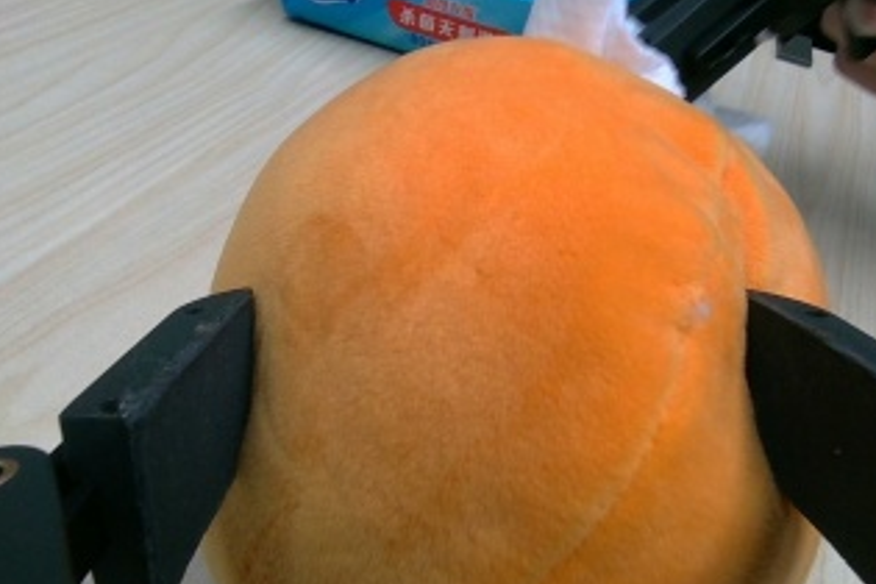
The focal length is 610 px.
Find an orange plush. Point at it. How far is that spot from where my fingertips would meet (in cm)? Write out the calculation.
Where the fingertips would meet: at (490, 324), depth ≈ 11.4 cm
Orange plush: at (510, 232), depth ≈ 8.2 cm
Ahead = object depth - fingertip depth = 8.2 - 11.4 = -3.2 cm
Right of the fingertips ≈ 0.0 cm
Down from the fingertips ≈ -1.4 cm
Total distance = √(ahead² + right² + down²) = √((-3.2)² + 0.0² + (-1.4)²) = 3.5 cm
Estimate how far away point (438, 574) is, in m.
0.073
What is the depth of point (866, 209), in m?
0.268
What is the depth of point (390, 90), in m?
0.097
